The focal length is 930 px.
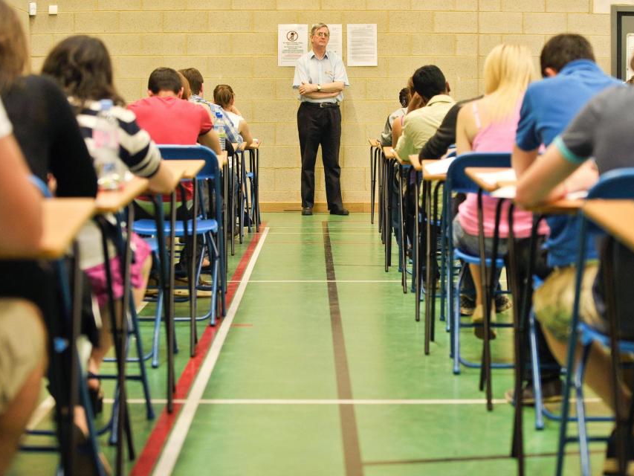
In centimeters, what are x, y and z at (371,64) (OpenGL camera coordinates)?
(51, 163, -876)

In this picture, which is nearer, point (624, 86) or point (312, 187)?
point (624, 86)

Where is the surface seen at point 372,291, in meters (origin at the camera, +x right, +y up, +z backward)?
(0.30, -0.29, -5.00)

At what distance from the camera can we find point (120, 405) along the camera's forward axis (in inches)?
95.6

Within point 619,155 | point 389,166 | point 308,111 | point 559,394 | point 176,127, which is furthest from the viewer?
point 308,111

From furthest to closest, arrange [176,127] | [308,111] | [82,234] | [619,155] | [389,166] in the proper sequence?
1. [308,111]
2. [389,166]
3. [176,127]
4. [82,234]
5. [619,155]

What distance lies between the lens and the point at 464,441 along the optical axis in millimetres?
2695

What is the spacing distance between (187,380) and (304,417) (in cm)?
60

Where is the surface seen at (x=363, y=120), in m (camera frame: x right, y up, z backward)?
(0.44, 1.11, -8.85)

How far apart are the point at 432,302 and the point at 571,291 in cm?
172

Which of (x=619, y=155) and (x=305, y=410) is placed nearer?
(x=619, y=155)

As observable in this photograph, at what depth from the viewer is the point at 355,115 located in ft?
29.0

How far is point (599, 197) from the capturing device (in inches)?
73.5

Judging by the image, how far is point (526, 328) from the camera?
2.49 meters

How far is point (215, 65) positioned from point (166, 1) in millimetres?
731

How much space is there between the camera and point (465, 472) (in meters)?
2.45

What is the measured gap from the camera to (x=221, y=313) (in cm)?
437

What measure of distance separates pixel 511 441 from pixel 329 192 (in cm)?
618

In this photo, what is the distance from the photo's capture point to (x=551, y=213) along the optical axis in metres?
2.08

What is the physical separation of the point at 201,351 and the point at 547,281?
1.77 meters

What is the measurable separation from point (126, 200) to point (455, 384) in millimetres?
1599

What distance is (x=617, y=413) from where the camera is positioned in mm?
1837

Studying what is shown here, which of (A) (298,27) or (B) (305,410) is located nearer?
(B) (305,410)
